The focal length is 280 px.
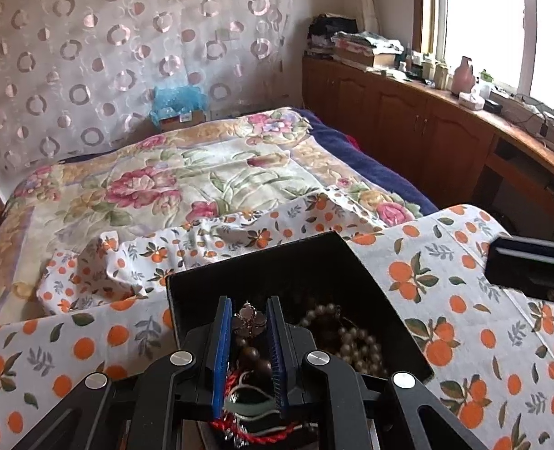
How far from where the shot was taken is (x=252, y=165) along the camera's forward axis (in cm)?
96.4

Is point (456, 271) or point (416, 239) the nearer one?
point (456, 271)

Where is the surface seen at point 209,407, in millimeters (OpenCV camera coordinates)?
(-17, 49, 62)

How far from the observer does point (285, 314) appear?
19.7 cm

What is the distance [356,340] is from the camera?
17.4 cm

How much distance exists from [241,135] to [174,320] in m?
1.121

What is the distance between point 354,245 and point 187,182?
2.406ft

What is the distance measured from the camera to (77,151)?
1.527m

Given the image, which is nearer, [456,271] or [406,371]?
[406,371]

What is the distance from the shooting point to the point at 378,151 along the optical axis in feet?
5.209

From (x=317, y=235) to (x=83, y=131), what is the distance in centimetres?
194.3

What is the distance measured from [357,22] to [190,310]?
7.159 feet

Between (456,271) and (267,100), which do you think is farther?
(267,100)

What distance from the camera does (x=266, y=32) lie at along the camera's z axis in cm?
162.4

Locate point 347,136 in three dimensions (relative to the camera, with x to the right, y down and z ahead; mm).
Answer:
(326, -400, 1206)

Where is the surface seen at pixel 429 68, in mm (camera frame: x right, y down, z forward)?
(939, -936, 1305)

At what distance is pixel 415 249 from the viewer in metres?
0.272

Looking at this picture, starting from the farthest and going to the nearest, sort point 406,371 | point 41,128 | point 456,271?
1. point 41,128
2. point 456,271
3. point 406,371

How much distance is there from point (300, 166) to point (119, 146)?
1410 millimetres

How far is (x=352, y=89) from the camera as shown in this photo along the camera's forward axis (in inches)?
62.65

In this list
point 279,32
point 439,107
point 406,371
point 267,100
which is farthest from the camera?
point 267,100

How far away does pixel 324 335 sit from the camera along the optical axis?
185 millimetres

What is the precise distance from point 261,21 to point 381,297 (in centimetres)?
202.3
